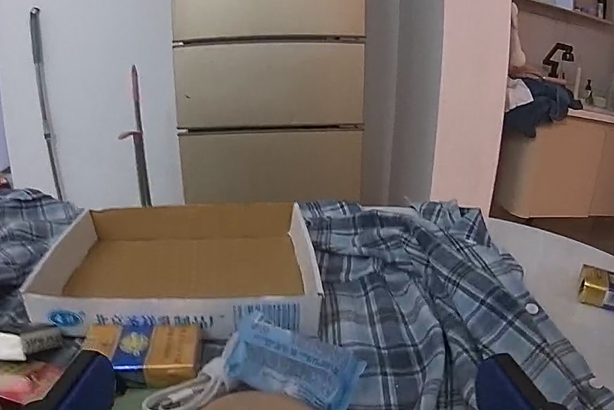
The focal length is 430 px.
the depth at the blue plastic pack? [centimetres] Just the number.
25.1

What's the physical length of the blue plastic pack? [centimetres] Just the number.
8.0

How far back from the lens is the small yellow box at (602,289)? [centimetres] Just the number.
34.4

